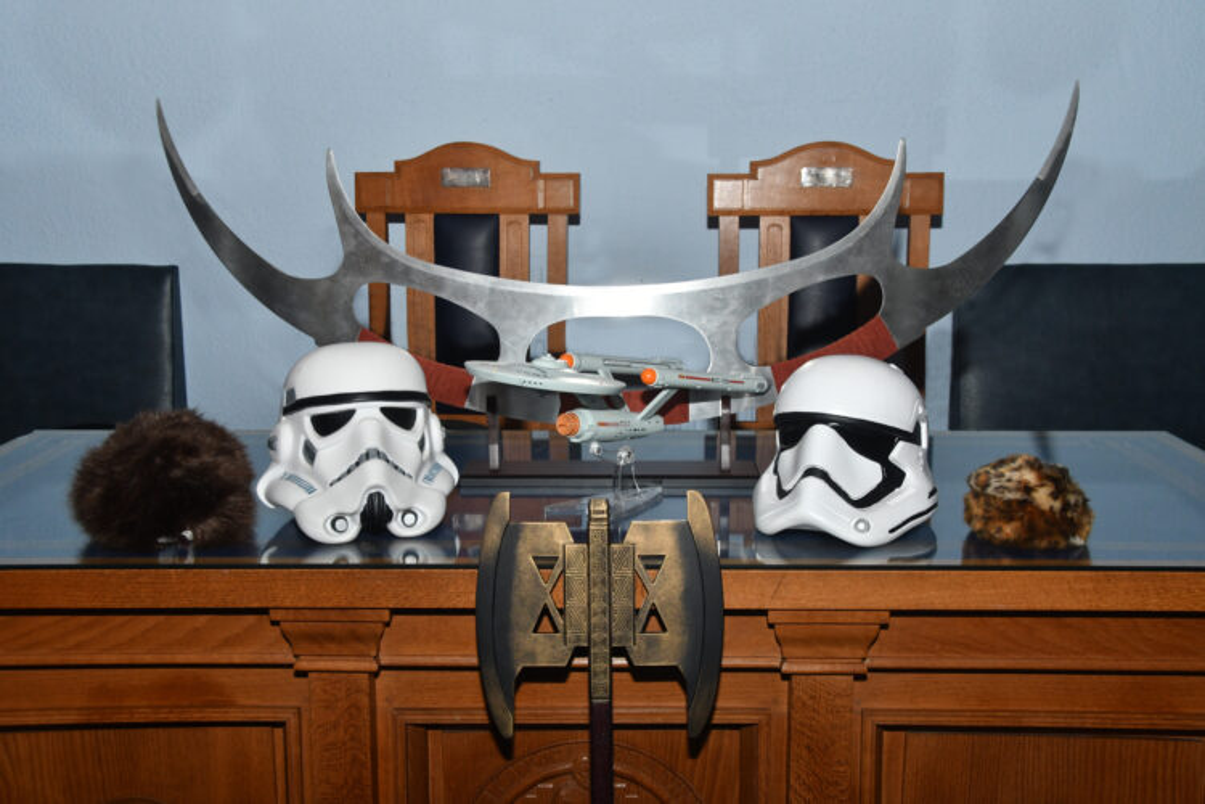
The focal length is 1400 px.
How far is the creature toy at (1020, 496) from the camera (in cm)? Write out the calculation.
Edges: (963, 502), (1090, 502)
True size ≈ 15.3 cm
Apparent size = 1090 − 963 = 127 px
Distance from the camera = focal length × true size / apparent size = 1400 × 15.3 / 127 = 168.7 cm
